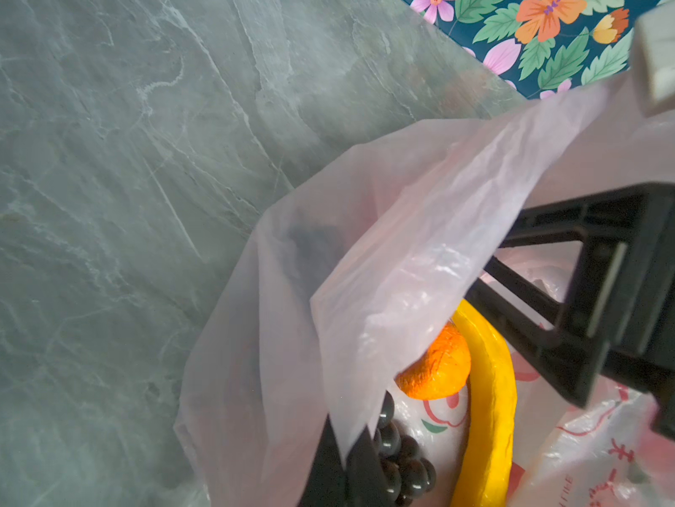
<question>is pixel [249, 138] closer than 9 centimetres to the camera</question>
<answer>nope</answer>
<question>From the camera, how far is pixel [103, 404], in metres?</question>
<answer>Around 0.14 metres.</answer>
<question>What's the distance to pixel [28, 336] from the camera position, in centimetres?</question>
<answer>Pixel [28, 336] sits about 14 centimetres away.</answer>
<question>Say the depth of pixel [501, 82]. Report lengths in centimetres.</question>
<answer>It's 38 centimetres away.</answer>
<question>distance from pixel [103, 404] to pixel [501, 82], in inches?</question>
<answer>Around 20 inches.</answer>
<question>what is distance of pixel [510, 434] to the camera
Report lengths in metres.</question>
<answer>Roughly 0.19 metres from the viewpoint.</answer>
